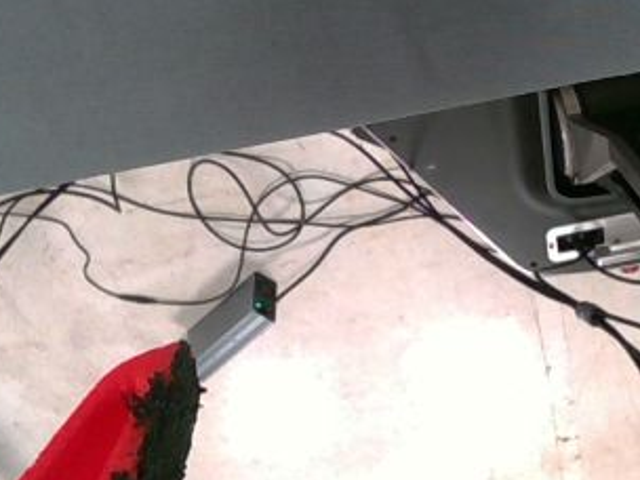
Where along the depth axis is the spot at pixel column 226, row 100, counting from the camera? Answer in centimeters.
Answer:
The spot at pixel column 226, row 100 sits about 23.5cm away.
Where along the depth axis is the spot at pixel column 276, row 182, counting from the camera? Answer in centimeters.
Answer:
The spot at pixel column 276, row 182 sits about 134.6cm away.
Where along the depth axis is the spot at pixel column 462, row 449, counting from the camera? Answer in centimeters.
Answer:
The spot at pixel column 462, row 449 sits about 180.8cm away.
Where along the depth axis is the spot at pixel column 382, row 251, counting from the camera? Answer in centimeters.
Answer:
The spot at pixel column 382, row 251 sits about 143.6cm away.
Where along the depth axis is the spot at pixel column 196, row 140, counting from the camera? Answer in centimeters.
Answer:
The spot at pixel column 196, row 140 sits about 24.3cm away.
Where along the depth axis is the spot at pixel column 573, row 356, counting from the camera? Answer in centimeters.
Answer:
The spot at pixel column 573, row 356 sits about 162.0cm away.
